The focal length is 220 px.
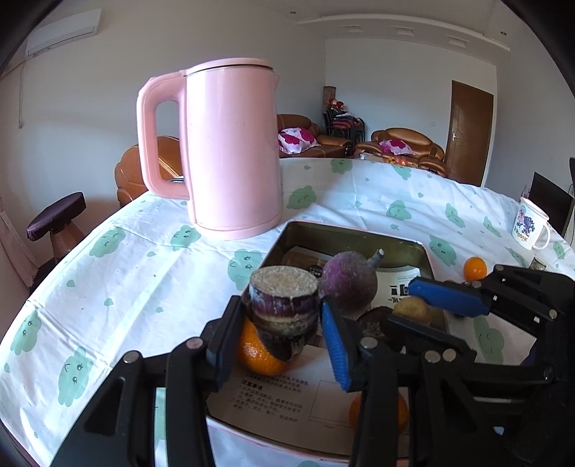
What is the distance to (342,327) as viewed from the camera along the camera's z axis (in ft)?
0.28

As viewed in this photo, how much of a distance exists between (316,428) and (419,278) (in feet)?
0.38

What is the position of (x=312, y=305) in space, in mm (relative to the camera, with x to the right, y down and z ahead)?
(15, 29, 101)

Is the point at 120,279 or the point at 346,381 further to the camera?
the point at 120,279

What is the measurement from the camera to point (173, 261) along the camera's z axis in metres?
0.24

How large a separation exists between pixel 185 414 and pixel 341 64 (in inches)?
199.75

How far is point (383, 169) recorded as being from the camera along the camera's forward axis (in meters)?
0.38

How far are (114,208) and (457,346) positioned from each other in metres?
2.45

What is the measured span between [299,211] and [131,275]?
0.26 m

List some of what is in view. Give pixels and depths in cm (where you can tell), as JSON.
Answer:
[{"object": "mug", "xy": [530, 225]}, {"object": "purple-skinned sugarcane chunk", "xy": [284, 298], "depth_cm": 9.6}, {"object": "cloud-print tablecloth", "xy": [126, 280], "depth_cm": 20.6}, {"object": "round purple root", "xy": [349, 282], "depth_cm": 16.1}, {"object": "orange", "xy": [262, 356], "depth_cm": 11.8}, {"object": "pink kettle", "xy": [230, 144], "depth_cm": 22.6}]

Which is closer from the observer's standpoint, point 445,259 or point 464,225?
point 445,259

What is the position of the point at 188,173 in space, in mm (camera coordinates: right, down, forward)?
(-117, -91, 249)

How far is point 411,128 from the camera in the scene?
312.3 cm

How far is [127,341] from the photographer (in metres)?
0.15

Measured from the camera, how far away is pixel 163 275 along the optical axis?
0.724ft

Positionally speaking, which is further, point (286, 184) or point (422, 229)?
point (286, 184)

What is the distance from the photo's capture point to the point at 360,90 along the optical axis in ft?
10.93

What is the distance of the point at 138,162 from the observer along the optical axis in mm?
1095
